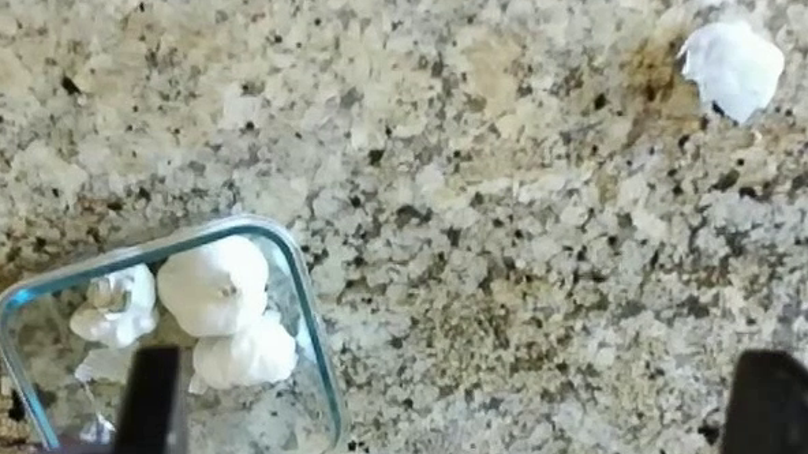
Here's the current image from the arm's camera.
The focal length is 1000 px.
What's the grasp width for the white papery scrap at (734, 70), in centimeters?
Approximately 5.7 centimeters
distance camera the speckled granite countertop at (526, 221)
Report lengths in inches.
Approximately 23.0 inches
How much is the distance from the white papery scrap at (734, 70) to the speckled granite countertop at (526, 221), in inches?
Approximately 5.3 inches
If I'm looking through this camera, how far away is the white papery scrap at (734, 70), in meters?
Approximately 0.543 meters
